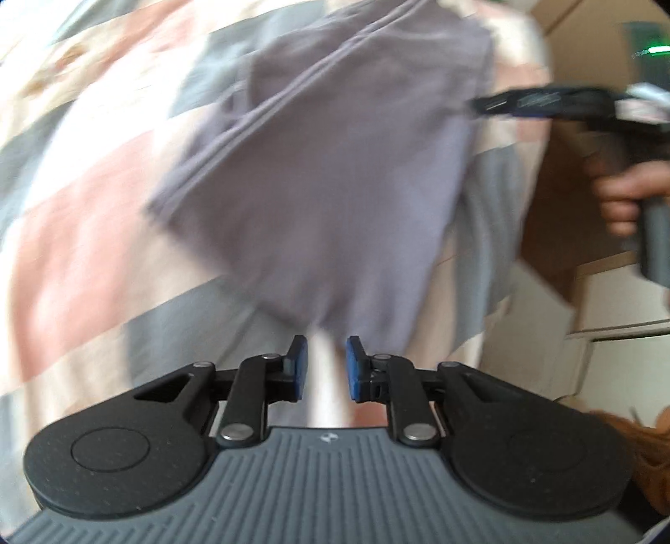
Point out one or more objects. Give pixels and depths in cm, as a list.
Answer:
- folded grey-mauve garment (331,176): 20.6 cm

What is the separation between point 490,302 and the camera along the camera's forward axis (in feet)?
0.724

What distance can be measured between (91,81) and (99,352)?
0.256 metres

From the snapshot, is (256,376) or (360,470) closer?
(360,470)

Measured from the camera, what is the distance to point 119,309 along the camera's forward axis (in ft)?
0.550

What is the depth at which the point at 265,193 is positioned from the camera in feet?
0.630

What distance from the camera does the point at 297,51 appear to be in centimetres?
21.5

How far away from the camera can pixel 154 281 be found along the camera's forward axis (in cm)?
17.4

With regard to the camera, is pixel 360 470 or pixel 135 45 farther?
pixel 135 45

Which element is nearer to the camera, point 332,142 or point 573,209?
point 332,142

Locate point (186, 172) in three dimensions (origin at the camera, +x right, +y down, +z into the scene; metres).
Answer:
(-0.089, -0.062, 0.178)

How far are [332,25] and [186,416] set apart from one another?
12.23 inches

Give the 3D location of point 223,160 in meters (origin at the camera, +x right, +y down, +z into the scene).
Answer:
(-0.065, -0.069, 0.181)

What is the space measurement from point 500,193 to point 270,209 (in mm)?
190

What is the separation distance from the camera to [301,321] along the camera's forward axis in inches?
7.34

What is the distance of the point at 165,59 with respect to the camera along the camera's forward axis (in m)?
0.216

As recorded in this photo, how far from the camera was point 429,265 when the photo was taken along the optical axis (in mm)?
206

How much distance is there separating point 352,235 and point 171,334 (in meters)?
0.130
